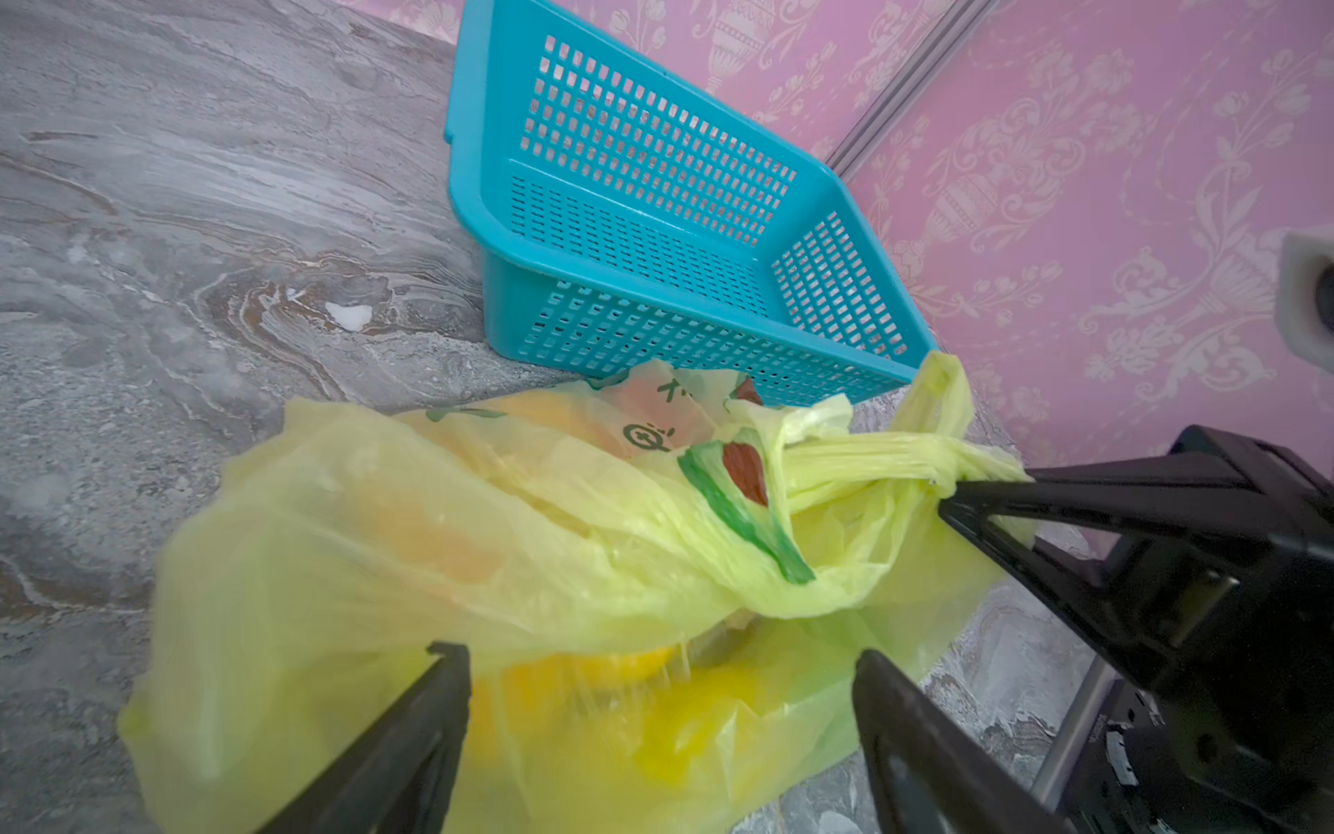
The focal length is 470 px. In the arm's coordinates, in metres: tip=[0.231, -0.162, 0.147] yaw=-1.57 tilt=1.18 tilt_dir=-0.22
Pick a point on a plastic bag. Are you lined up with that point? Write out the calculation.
Plastic bag: pixel (664, 548)
Where the gripper would land, going straight down: (490, 741)
Error right in the image ≈ 0.014 m
Error up in the image ≈ 0.037 m
Image right, in the arm's axes = (cos(yaw), sin(yaw)) = (cos(-1.57), sin(-1.57)) = (0.001, -1.000)
Image up, in the arm's axes = (-sin(yaw), cos(yaw)) = (1.000, 0.001)
Move = error right * image right + error up * image up = 0.014 * (0.001, -1.000) + 0.037 * (1.000, 0.001) = (0.037, -0.014) m
Target = tip + move = (0.231, -0.162) + (0.037, -0.014) = (0.268, -0.176) m
Distance to move = sqrt(0.037^2 + (-0.014)^2) = 0.040 m
Lined up (within 0.02 m)? 0.040 >= 0.02, so no
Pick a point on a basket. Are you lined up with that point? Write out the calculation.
Basket: pixel (674, 238)
Where the gripper would land, going straight down: (490, 741)
Error right in the image ≈ 0.091 m
Error up in the image ≈ 0.385 m
Image right, in the arm's axes = (cos(yaw), sin(yaw)) = (cos(-1.57), sin(-1.57)) = (0.001, -1.000)
Image up, in the arm's axes = (-sin(yaw), cos(yaw)) = (1.000, 0.001)
Move = error right * image right + error up * image up = 0.091 * (0.001, -1.000) + 0.385 * (1.000, 0.001) = (0.385, -0.091) m
Target = tip + move = (0.231, -0.162) + (0.385, -0.091) = (0.616, -0.253) m
Distance to move = sqrt(0.385^2 + (-0.091)^2) = 0.396 m
Lined up (within 0.02 m)? 0.396 >= 0.02, so no
